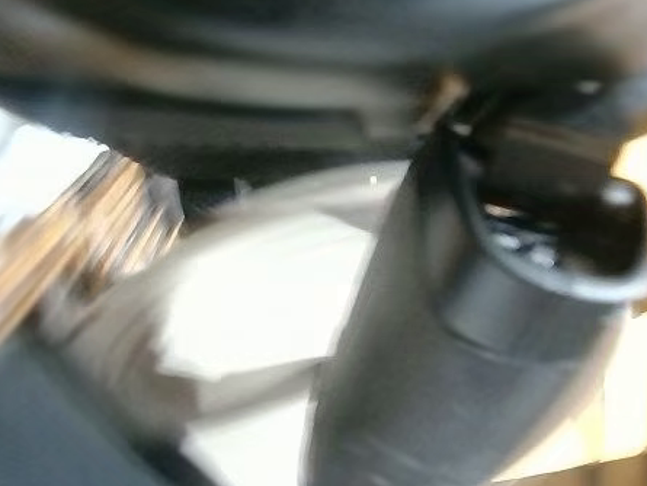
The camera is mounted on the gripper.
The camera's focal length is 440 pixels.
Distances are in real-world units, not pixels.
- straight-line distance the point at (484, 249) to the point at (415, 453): 1.8 inches.
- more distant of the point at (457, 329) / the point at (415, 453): The point at (415, 453).
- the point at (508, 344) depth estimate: 2.1 inches.
